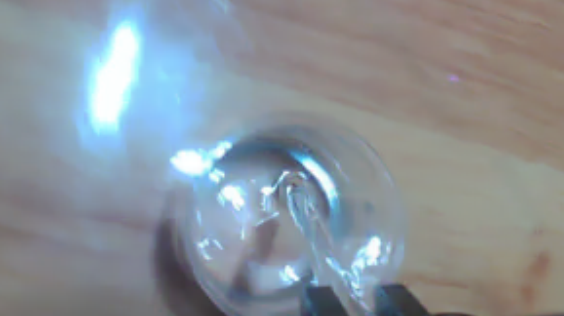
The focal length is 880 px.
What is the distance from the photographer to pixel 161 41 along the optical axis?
1.349ft

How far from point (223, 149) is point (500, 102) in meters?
0.14

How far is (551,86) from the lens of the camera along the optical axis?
1.472 feet

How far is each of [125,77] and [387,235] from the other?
140 millimetres

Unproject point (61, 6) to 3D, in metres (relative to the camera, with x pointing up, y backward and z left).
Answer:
(0.071, -0.403, 0.103)

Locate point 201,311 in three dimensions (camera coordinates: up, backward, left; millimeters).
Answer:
(-70, -410, 37)

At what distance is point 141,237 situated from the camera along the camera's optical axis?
406 mm

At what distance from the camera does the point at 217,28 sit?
0.42 metres

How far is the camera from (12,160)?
395mm

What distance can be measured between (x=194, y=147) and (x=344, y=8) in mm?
100

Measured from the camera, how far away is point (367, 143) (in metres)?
0.43

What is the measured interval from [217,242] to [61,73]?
0.11 meters

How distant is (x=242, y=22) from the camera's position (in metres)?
0.42

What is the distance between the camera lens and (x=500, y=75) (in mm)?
444

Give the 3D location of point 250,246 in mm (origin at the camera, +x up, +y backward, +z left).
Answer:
(-41, -407, 14)

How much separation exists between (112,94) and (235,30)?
0.07 metres

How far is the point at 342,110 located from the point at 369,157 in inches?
1.22

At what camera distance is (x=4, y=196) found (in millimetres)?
394

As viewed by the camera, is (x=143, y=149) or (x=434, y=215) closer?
(x=143, y=149)
